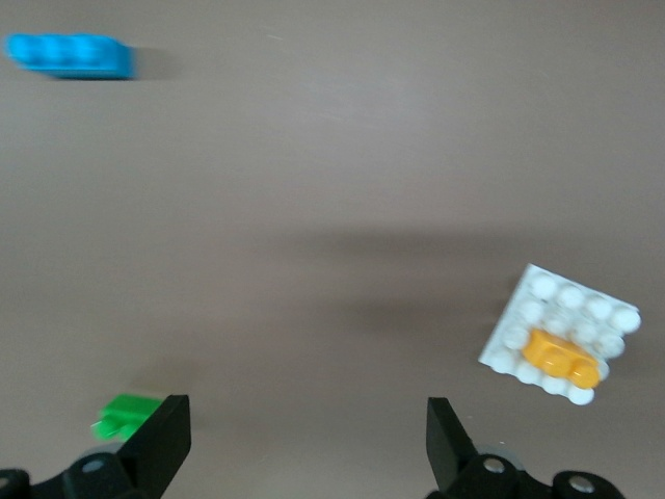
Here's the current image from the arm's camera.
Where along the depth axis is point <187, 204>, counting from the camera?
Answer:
roughly 464 millimetres
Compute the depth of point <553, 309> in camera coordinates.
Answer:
roughly 439 millimetres
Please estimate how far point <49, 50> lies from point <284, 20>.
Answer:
roughly 228 millimetres
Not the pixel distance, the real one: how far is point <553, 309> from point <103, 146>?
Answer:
roughly 538 millimetres
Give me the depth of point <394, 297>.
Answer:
roughly 466 millimetres
